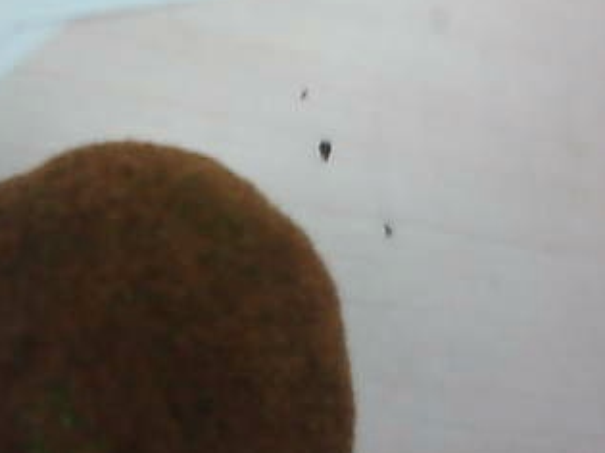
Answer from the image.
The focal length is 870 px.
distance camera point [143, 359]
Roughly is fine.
That's 10 centimetres.

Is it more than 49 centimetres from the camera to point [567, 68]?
No.

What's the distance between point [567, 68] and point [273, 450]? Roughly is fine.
Estimated: 17 centimetres.

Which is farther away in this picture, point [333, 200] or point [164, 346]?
Point [333, 200].

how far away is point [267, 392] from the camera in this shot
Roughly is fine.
10 centimetres.

